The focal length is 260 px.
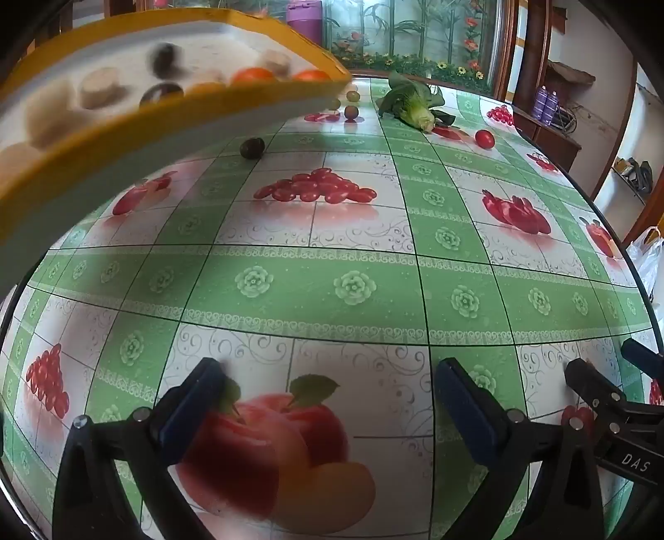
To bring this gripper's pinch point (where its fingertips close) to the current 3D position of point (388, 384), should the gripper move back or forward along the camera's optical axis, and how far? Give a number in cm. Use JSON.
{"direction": "back", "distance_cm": 2.3}

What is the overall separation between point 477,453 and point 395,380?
5.3 cm

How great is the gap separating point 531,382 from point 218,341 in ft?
0.57

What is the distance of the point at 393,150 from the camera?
0.24 m

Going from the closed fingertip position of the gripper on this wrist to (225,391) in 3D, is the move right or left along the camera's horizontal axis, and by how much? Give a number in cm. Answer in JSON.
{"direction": "left", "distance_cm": 4.7}

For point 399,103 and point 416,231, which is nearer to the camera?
point 416,231

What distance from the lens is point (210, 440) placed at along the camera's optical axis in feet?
0.29

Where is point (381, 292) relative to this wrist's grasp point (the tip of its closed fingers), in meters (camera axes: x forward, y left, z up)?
(0.007, -0.030, 0.031)

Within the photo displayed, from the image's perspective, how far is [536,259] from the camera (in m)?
0.16

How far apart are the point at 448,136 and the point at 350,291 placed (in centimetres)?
31.8

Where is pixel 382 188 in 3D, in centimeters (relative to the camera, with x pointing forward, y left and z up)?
(19.7, -4.6, 8.1)

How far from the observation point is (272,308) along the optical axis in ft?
0.43

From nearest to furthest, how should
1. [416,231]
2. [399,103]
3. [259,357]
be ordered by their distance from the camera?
[259,357] < [416,231] < [399,103]

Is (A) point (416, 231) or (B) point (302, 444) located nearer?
(B) point (302, 444)

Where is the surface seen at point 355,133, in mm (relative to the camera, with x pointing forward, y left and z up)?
(274, -34, 189)

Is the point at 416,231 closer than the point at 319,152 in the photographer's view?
Yes

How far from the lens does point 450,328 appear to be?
12.4 centimetres

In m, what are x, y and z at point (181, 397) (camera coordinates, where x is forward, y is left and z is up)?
(0.073, 0.051, -0.039)

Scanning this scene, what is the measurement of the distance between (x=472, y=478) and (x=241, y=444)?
106 millimetres

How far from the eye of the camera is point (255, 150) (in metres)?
0.23

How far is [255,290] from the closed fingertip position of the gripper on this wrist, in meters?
0.05

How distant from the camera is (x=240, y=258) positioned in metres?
0.15

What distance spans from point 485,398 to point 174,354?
14.4cm

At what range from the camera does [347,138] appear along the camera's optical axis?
263 mm

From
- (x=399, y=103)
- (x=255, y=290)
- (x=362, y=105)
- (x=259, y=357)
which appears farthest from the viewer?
(x=362, y=105)

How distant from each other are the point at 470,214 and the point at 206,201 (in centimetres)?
22.3

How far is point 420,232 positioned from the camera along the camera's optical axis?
0.17 metres
